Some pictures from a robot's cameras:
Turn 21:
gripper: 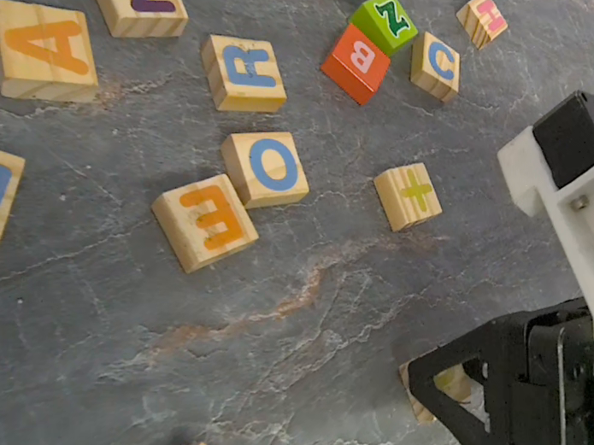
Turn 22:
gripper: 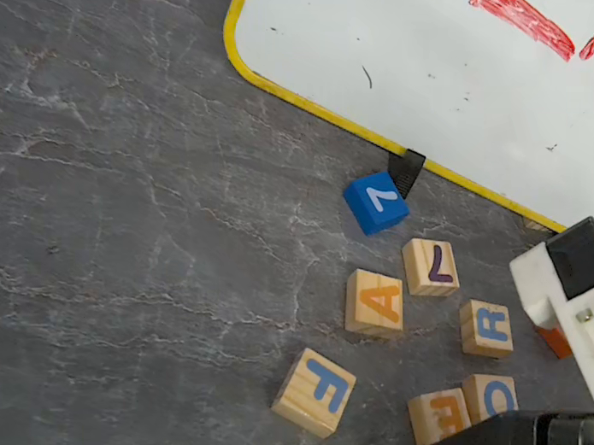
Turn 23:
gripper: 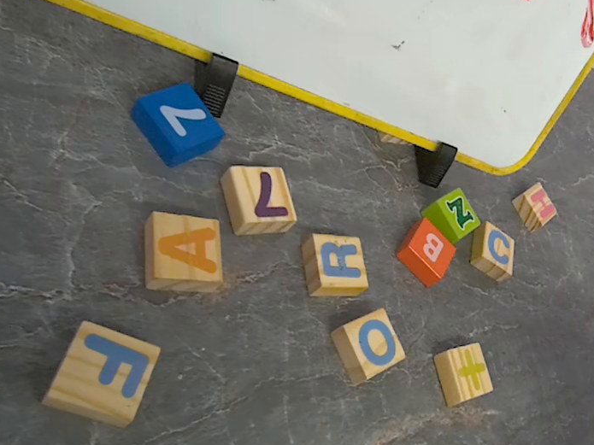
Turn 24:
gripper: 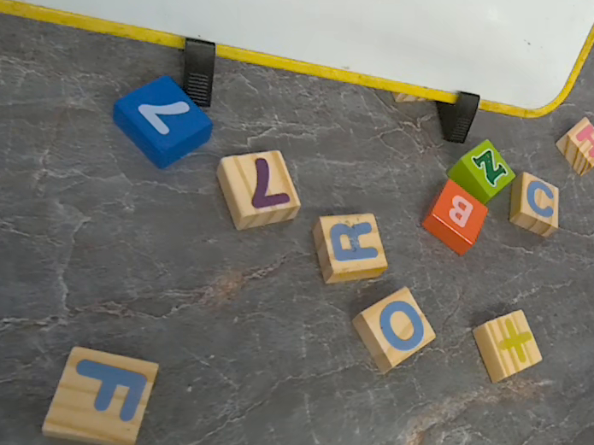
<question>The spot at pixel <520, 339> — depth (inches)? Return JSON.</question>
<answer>{"answer_in": 12.0}</answer>
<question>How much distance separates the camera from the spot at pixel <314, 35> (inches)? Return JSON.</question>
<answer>{"answer_in": 12.6}</answer>
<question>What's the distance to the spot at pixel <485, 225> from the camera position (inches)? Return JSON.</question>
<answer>{"answer_in": 13.7}</answer>
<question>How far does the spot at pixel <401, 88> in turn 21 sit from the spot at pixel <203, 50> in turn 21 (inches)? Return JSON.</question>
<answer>{"answer_in": 4.9}</answer>
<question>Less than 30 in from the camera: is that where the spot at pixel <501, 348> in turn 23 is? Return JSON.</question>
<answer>{"answer": true}</answer>
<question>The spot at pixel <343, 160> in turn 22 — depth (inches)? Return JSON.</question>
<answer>{"answer_in": 15.1}</answer>
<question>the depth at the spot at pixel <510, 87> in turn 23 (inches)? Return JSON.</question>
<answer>{"answer_in": 14.8}</answer>
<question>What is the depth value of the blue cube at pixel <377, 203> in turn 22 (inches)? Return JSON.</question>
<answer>{"answer_in": 14.1}</answer>
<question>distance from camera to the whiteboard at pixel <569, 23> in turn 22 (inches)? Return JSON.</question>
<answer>{"answer_in": 13.2}</answer>
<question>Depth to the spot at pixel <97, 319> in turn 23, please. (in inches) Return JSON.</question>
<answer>{"answer_in": 10.9}</answer>
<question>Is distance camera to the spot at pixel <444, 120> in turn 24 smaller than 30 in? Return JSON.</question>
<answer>{"answer": true}</answer>
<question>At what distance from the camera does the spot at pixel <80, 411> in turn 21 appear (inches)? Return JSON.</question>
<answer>{"answer_in": 9.2}</answer>
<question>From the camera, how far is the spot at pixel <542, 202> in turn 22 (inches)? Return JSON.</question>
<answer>{"answer_in": 15.5}</answer>
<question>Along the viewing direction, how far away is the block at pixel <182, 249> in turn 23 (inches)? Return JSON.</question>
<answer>{"answer_in": 11.4}</answer>
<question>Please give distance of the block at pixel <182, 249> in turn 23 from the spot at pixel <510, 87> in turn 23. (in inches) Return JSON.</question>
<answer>{"answer_in": 9.2}</answer>
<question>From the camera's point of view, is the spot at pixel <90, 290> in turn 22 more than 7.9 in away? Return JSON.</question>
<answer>{"answer": true}</answer>
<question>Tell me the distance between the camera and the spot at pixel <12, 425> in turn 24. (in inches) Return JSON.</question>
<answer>{"answer_in": 9.7}</answer>
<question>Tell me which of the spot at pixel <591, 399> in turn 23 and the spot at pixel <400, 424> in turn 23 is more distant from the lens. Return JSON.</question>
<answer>{"answer": "spot at pixel <591, 399> in turn 23"}</answer>
